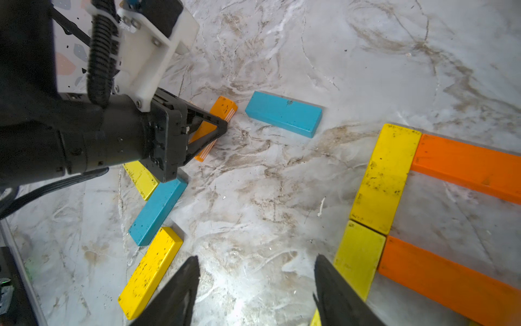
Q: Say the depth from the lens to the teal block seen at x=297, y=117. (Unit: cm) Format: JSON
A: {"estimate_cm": 20.4}
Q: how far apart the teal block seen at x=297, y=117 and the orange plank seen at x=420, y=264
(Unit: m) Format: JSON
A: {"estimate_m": 0.155}
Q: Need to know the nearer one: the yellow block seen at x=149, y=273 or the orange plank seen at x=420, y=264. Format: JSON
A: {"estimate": "orange plank"}
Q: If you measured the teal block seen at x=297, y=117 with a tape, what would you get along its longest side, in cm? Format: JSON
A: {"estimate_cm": 9.0}
